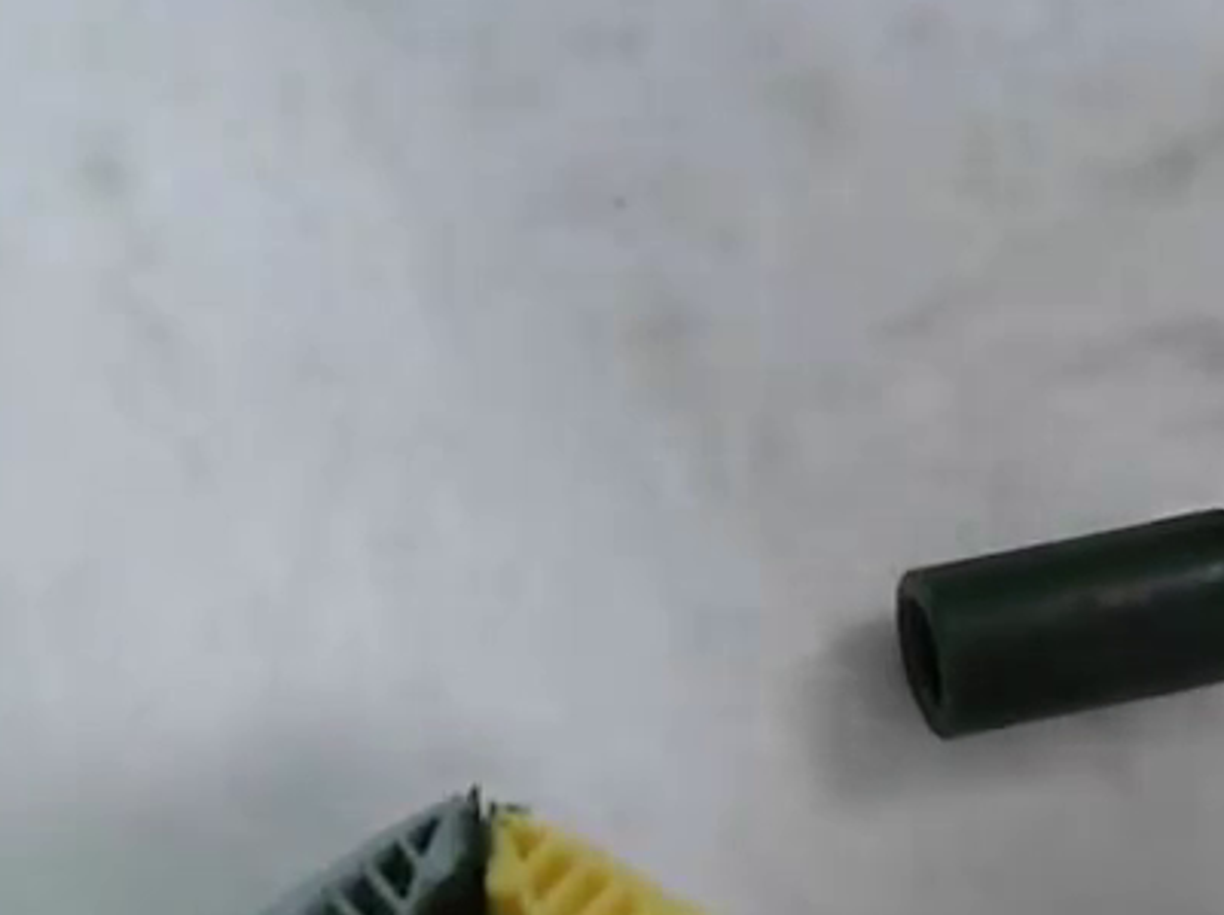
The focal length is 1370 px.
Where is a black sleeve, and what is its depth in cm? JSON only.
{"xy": [1091, 620], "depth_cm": 13.7}
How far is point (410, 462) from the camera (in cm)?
16.0
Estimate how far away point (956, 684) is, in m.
0.138
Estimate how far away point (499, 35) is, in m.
0.174
